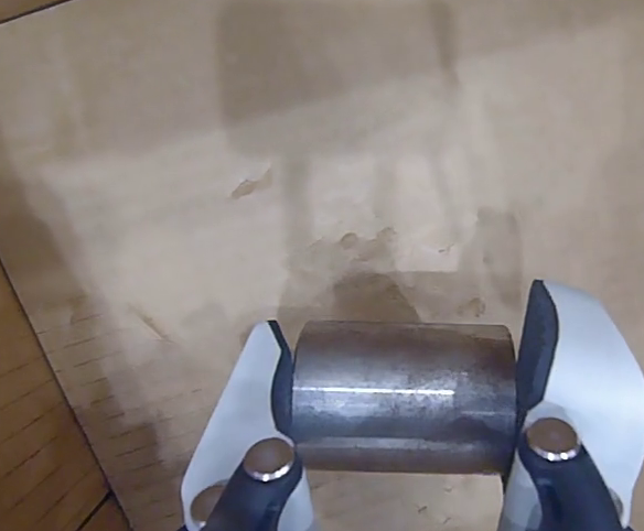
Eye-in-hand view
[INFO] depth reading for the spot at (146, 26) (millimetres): 166
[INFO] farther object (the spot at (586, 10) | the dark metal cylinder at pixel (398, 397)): spot at (586, 10)
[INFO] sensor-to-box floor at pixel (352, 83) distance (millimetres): 166
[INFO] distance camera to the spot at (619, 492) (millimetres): 75
